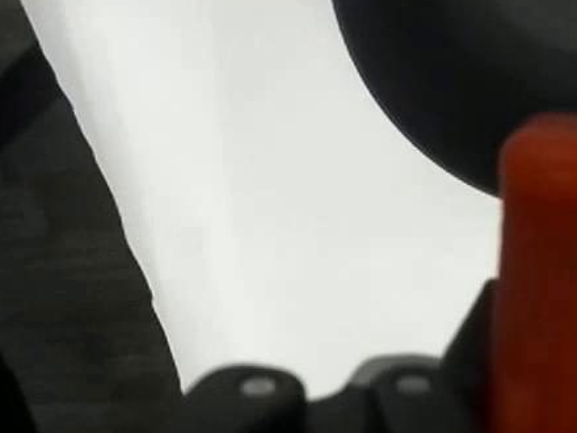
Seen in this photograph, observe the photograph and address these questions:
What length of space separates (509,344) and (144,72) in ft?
1.224

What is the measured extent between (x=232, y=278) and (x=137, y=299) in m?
1.255

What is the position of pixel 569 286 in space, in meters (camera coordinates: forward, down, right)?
(0.125, 0.009, 0.037)

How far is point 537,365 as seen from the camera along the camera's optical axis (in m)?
0.129

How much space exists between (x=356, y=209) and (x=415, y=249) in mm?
34

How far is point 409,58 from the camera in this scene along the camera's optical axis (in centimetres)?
38.2

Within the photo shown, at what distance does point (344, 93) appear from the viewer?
0.440 meters

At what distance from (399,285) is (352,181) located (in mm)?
54

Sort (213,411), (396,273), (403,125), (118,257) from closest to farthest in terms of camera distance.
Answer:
(213,411) < (403,125) < (396,273) < (118,257)

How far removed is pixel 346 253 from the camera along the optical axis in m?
0.463

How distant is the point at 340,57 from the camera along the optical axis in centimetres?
43.6

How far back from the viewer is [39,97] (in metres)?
1.648

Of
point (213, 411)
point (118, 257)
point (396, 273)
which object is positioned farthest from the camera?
point (118, 257)

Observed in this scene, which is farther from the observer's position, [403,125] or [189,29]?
[189,29]

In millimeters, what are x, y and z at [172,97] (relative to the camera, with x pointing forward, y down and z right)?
(478, -56, -54)

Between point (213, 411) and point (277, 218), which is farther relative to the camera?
point (277, 218)

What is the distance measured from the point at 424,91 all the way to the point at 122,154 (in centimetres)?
18.2

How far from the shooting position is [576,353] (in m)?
0.127

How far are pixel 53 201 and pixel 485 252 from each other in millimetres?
1391

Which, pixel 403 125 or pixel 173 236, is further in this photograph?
pixel 173 236

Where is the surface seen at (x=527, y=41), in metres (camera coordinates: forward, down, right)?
(0.389, -0.070, 0.097)

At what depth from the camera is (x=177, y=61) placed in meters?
0.470

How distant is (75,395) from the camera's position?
1887 mm
